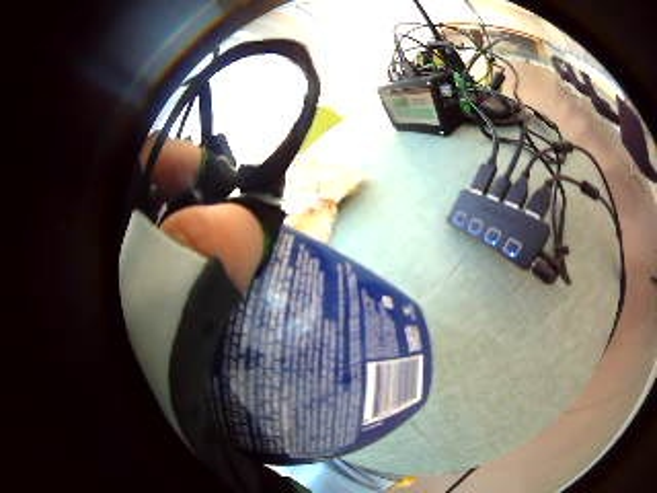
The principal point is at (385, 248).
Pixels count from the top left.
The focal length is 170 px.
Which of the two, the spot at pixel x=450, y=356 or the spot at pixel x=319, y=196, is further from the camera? the spot at pixel x=319, y=196
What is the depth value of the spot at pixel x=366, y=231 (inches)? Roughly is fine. around 9 inches
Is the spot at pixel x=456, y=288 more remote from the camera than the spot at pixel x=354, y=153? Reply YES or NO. NO
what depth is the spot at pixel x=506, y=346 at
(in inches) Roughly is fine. around 4 inches
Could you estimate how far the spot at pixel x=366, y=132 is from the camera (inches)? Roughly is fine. around 15 inches
